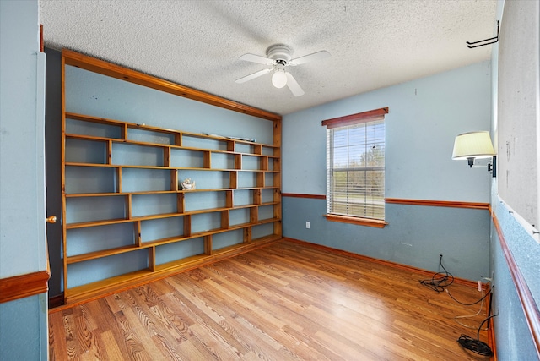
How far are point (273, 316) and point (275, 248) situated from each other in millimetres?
2028

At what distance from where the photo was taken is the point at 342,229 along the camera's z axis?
3766 millimetres

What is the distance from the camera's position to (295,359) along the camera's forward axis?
1.59m

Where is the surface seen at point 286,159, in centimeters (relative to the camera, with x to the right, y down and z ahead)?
(34, -43, 467)

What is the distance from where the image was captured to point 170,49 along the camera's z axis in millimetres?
2328

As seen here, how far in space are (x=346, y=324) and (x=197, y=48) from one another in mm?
2961

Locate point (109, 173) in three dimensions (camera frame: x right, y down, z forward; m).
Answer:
(-1.91, -0.08, 2.69)

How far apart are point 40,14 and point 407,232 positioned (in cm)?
443

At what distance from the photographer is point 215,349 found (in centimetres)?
170

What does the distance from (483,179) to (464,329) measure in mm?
1666

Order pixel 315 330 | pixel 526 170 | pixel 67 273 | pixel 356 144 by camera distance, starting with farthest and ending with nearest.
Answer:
pixel 356 144 > pixel 67 273 > pixel 315 330 > pixel 526 170

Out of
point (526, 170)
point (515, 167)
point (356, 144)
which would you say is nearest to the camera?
point (526, 170)

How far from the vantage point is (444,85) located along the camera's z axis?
111 inches

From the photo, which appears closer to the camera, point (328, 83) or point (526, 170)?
point (526, 170)

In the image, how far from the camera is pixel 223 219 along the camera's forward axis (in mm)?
3848

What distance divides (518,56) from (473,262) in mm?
2893

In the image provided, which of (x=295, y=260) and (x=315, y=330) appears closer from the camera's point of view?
(x=315, y=330)

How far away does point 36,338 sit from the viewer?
3.03ft

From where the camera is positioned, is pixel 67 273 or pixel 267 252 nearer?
pixel 67 273

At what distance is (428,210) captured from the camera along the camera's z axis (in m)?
2.96

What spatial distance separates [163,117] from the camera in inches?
125

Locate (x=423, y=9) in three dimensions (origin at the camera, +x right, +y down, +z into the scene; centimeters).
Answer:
(121, -134, 179)

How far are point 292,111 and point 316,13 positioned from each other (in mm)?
2640
